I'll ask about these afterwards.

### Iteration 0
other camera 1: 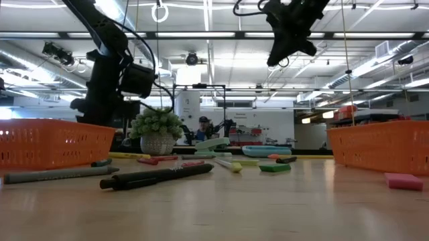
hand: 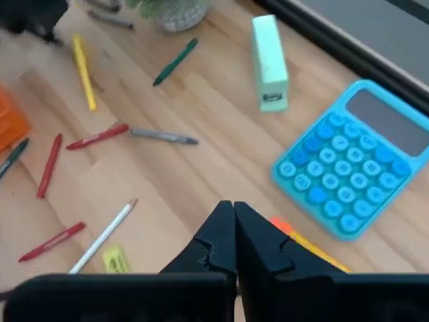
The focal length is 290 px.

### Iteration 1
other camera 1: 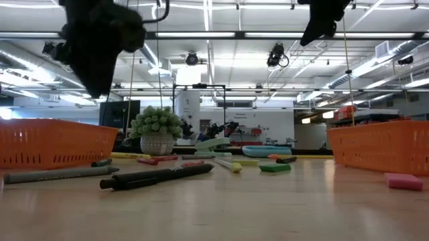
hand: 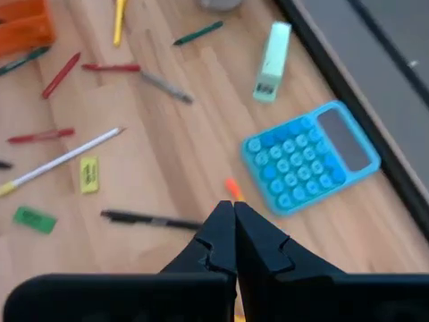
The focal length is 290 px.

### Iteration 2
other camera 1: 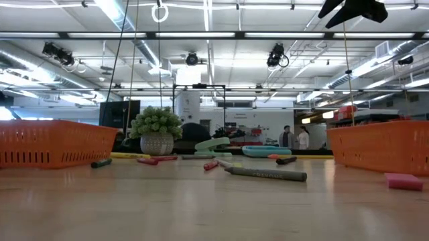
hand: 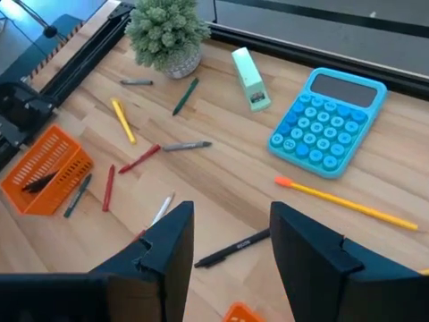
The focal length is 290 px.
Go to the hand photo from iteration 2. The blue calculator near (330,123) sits 39.8 cm from the camera.
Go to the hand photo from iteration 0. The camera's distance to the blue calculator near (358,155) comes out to 30.3 cm.
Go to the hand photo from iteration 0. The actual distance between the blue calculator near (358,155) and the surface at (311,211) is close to 7.5 cm.
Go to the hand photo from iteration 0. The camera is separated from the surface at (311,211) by 30.0 cm.
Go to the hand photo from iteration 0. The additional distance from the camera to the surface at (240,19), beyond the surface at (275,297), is 35.0 cm.
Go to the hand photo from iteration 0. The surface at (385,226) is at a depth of 30.1 cm.
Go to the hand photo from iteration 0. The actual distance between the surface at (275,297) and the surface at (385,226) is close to 29.3 cm.
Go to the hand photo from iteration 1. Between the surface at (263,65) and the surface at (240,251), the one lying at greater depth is the surface at (263,65).
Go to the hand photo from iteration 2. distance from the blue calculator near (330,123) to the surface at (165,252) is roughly 38.0 cm
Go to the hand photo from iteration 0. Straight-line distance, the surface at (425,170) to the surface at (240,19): 30.0 cm.
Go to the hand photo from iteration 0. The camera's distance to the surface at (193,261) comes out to 6.2 cm.
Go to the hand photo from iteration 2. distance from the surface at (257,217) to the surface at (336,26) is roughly 162.2 cm
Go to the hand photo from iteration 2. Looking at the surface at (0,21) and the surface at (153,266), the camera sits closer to the surface at (153,266).
